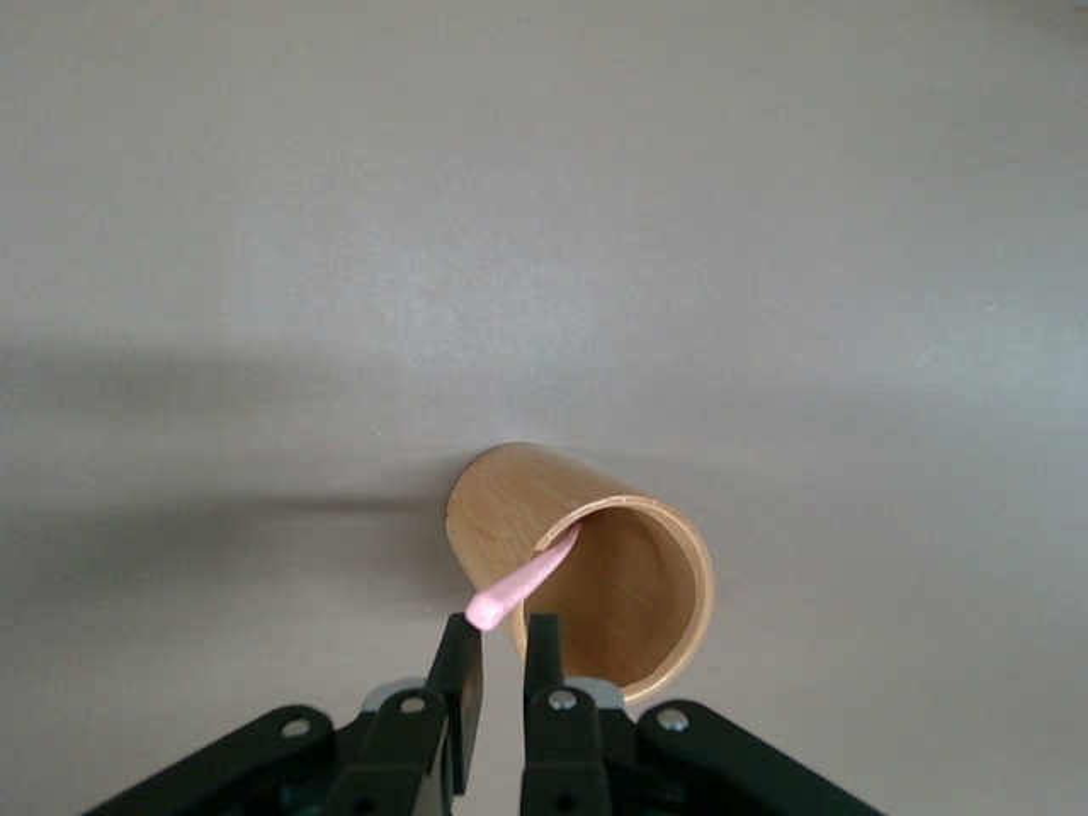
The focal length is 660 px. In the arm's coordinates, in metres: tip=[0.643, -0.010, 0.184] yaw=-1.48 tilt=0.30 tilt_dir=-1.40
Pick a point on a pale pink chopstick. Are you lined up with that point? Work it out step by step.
Pale pink chopstick: pixel (493, 602)
Going straight down, the gripper lands at: (417, 496)
Error right in the picture ≈ -0.002 m
Error up in the picture ≈ 0.011 m, ignoring height (the point only appears below the landing spot because of the viewpoint)
Picture right, in the arm's axes = (cos(yaw), sin(yaw)) = (cos(-1.48), sin(-1.48)) = (0.091, -0.996)
Picture up, in the arm's axes = (-sin(yaw), cos(yaw)) = (0.996, 0.091)
Move = error right × picture right + error up × picture up = -0.002 × (0.091, -0.996) + 0.011 × (0.996, 0.091) = (0.011, 0.003) m
Target = tip + move = (0.643, -0.010) + (0.011, 0.003) = (0.654, -0.007) m
Distance to move = √(0.011² + 0.003²) = 0.011 m
Lined up (within 0.02 m)? 0.011 < 0.02, so yes
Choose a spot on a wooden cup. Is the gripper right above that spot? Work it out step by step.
Wooden cup: pixel (629, 594)
Going straight down, the gripper lands at: (417, 496)
Error right in the picture ≈ 0.081 m
Error up in the picture ≈ -0.032 m
Picture right, in the arm's axes = (cos(yaw), sin(yaw)) = (cos(-1.48), sin(-1.48)) = (0.091, -0.996)
Picture up, in the arm's axes = (-sin(yaw), cos(yaw)) = (0.996, 0.091)
Move = error right × picture right + error up × picture up = 0.081 × (0.091, -0.996) + (-0.032) × (0.996, 0.091) = (-0.025, -0.084) m
Target = tip + move = (0.643, -0.010) + (-0.025, -0.084) = (0.618, -0.094) m
Distance to move = √((-0.025)² + (-0.084)²) = 0.088 m
Lined up (within 0.02 m)? 0.088 ≥ 0.02, so no
